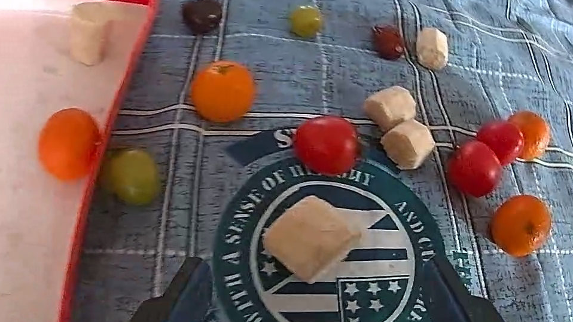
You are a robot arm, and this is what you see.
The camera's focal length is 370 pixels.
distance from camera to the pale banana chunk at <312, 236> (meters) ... 0.151
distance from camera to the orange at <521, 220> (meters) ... 0.177
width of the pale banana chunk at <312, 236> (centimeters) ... 3.3
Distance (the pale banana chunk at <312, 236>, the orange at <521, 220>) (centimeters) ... 11.6
